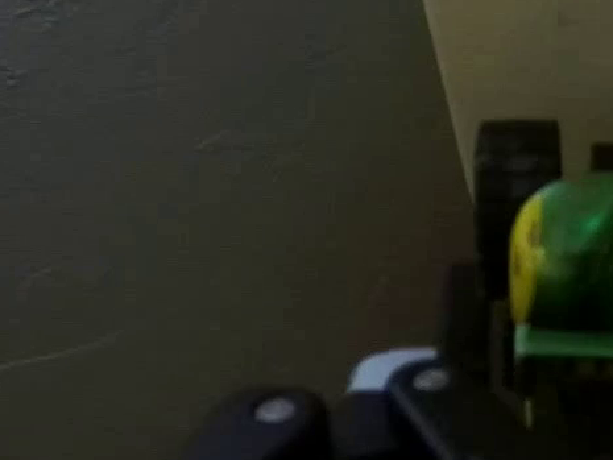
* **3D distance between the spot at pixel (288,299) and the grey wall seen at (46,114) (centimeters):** 8
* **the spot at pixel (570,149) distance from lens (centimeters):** 17
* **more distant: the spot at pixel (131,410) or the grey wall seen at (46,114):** grey wall seen at (46,114)
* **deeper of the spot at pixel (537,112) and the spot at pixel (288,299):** spot at pixel (288,299)
